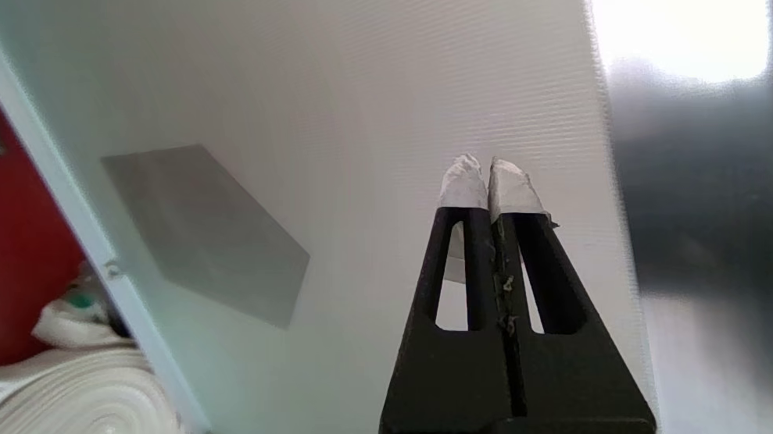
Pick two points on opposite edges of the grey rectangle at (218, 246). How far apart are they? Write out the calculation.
Real size ~ 20.0 cm
Edges: (128, 154), (290, 319)
Size in the image = sqrt((290 - 128)**2 + (319 - 154)**2) = 231 px
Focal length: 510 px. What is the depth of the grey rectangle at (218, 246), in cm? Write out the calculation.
Depth = focal length * real size / size in the image = 510 * 20.0 / 231 = 44.2 cm
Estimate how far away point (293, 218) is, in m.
0.40
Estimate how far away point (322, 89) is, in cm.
34.6
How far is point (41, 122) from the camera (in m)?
0.46
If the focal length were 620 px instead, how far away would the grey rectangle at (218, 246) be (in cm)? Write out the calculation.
Depth = focal length * real size / size in the image = 620 * 20.0 / 231 = 53.7 cm
